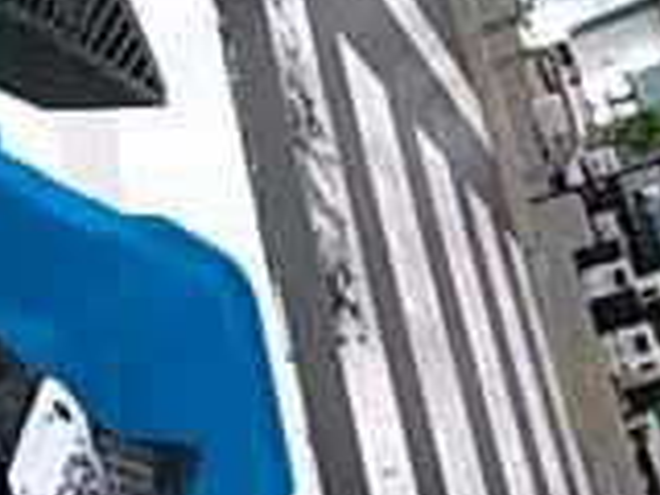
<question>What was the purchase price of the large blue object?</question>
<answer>The photo cannot show that.</answer>
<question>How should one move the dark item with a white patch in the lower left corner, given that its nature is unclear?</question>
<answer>It should be grasped gently and lifted slowly, since its firmness and weight are not known.</answer>
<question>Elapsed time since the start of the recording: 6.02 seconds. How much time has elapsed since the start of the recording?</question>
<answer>The elapsed time since the start of the recording is 6.02 seconds.</answer>
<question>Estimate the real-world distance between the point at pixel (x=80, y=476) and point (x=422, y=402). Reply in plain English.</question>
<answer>Estimated: 10.2 ft.</answer>
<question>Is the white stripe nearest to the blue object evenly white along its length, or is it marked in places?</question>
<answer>It is marked with dark patches along part of its length.</answer>
